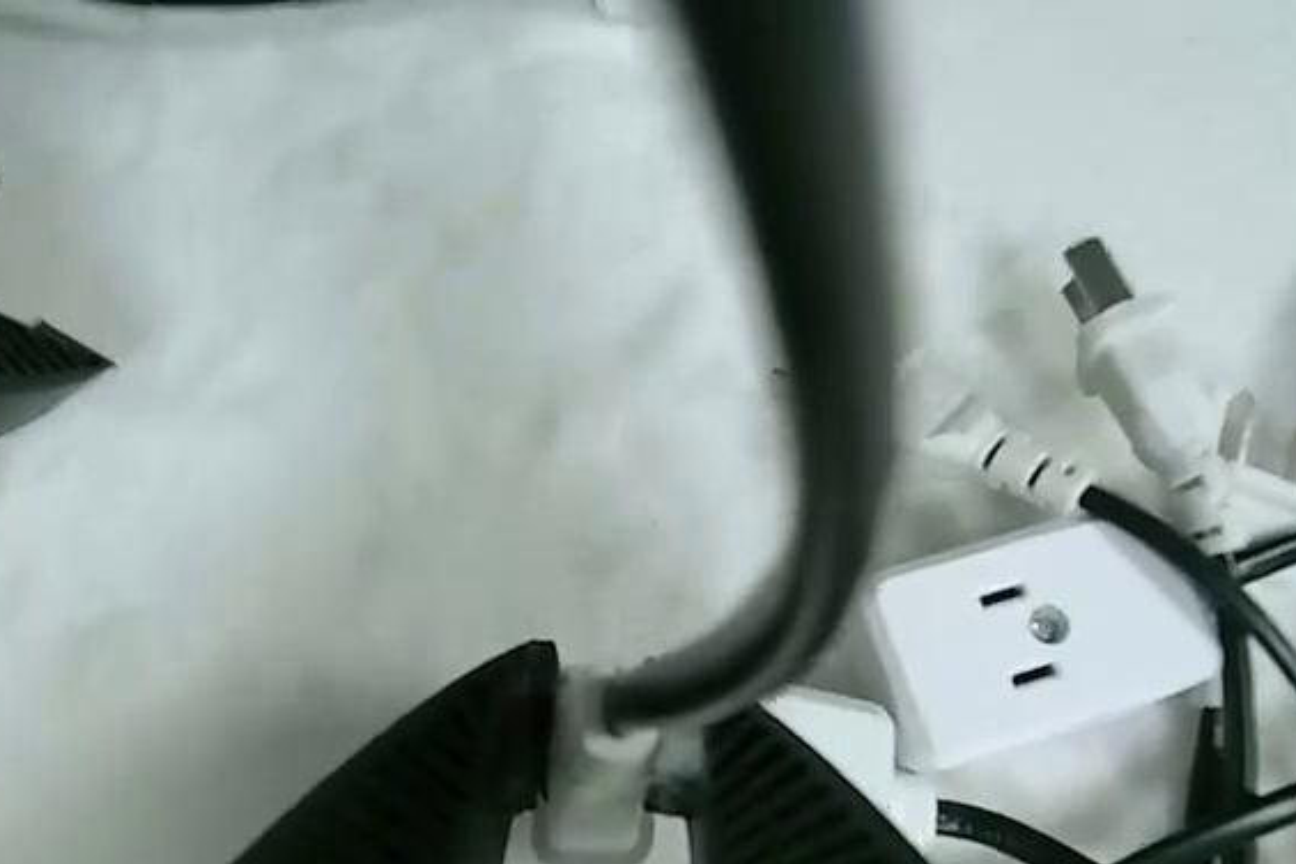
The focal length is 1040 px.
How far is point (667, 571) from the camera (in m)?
0.18
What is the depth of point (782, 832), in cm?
10.1
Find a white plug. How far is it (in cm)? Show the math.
Location: (1039, 633)
Edges: (885, 679), (1189, 588)
Size in the image = √((1189 - 885)² + (679 - 588)²) = 317 px
Real size ≈ 4.7 cm
Depth = focal length · real size / size in the image = 1040 · 4.7 / 317 = 15.4 cm
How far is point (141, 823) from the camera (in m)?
0.16
